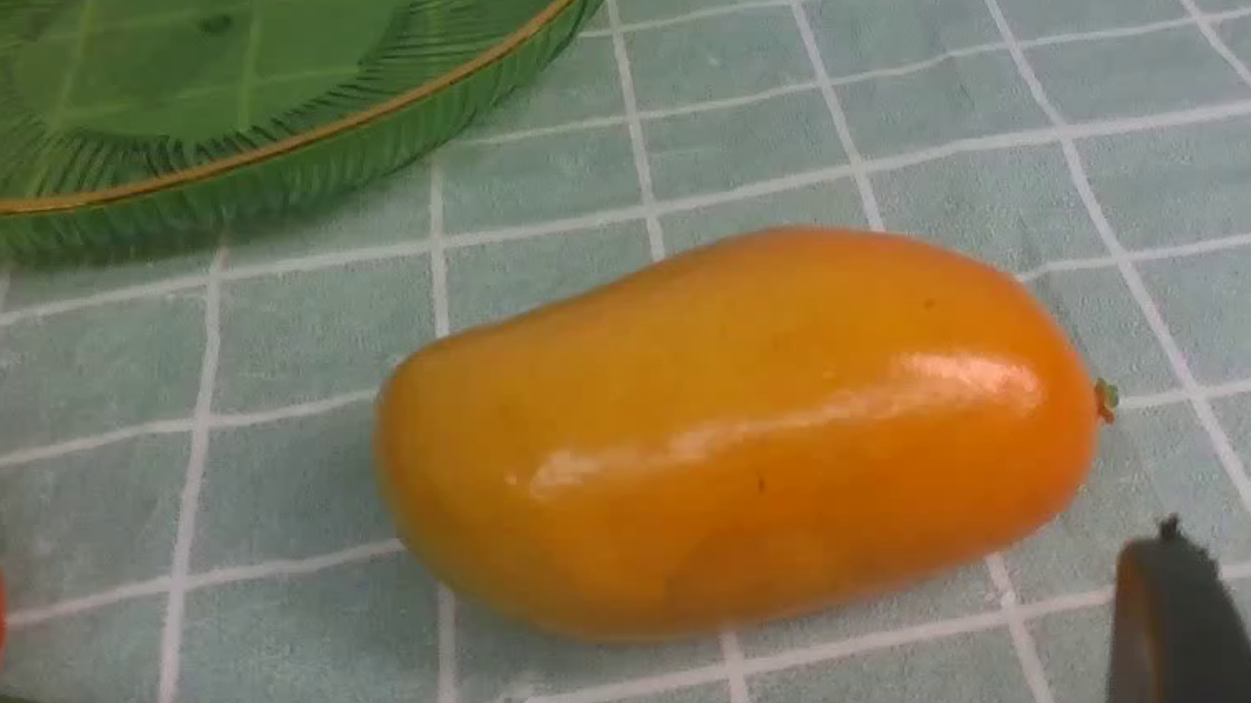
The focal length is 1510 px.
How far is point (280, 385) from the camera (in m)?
0.31
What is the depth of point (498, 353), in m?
0.24
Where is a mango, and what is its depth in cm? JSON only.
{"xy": [772, 427], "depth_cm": 22.8}
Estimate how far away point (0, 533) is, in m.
0.29
